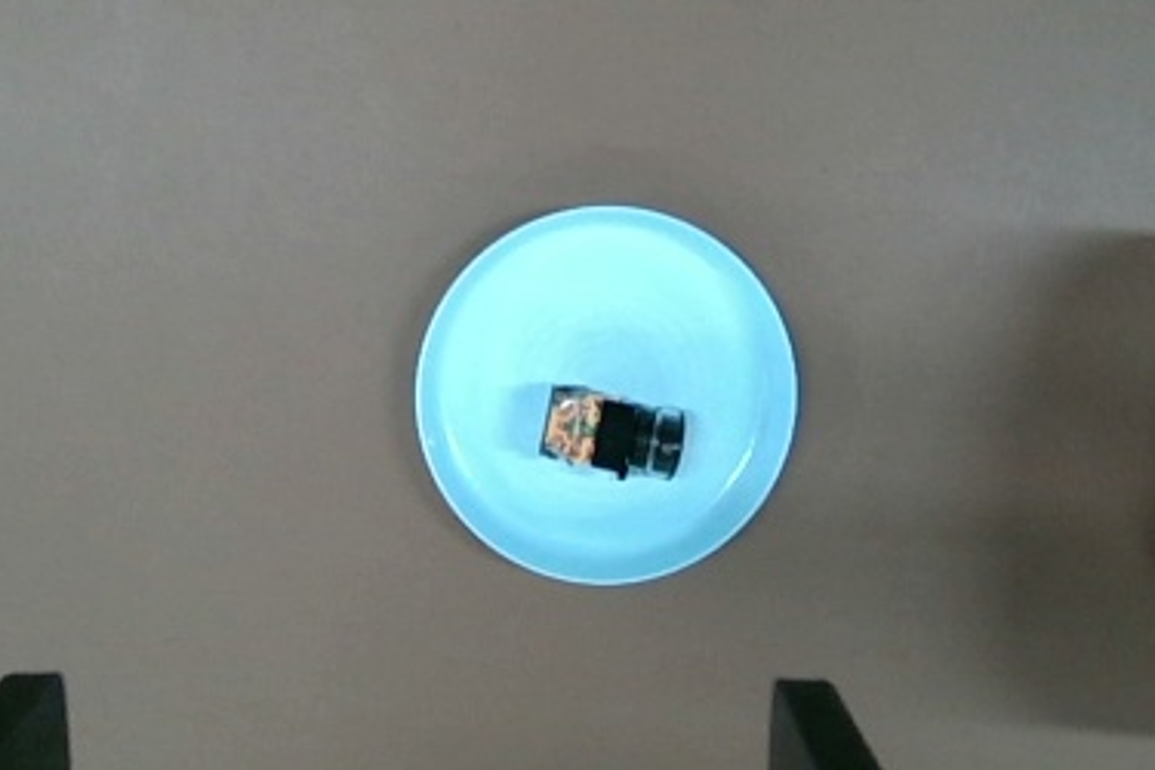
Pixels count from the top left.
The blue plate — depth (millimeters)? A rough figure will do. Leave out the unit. 596
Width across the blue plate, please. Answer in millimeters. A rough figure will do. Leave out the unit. 186
